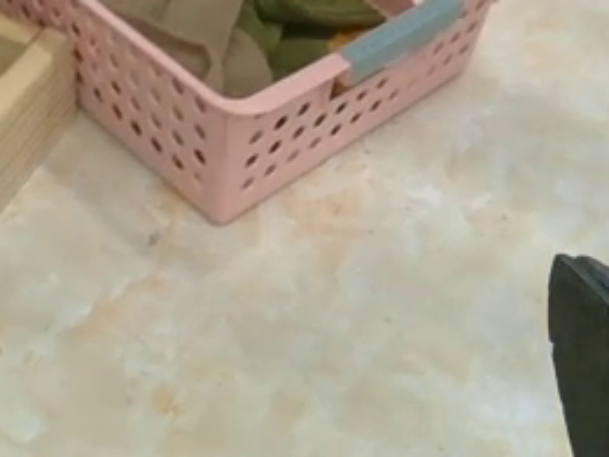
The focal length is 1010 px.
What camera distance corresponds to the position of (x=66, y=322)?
42.6 cm

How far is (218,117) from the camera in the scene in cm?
41.3

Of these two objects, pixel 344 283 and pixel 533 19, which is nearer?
pixel 344 283

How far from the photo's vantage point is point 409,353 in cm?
44.1

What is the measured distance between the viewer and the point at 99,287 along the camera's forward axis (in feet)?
1.447

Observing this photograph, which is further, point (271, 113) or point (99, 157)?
point (99, 157)

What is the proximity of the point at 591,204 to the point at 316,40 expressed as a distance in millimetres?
165

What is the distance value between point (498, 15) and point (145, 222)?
0.900 feet

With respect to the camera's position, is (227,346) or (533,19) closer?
(227,346)

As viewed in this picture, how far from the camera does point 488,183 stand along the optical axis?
1.696 feet

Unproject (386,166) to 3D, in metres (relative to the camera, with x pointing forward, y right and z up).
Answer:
(0.514, 0.041, 0.032)

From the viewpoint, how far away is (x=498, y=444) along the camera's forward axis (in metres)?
0.416

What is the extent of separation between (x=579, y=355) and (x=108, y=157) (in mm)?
383

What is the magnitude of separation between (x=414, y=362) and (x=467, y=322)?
1.37 inches

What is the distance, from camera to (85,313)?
0.431 m

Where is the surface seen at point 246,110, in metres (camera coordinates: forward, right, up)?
(0.404, -0.024, 0.048)

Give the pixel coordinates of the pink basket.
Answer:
[276,155]

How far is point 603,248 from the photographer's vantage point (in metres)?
0.496
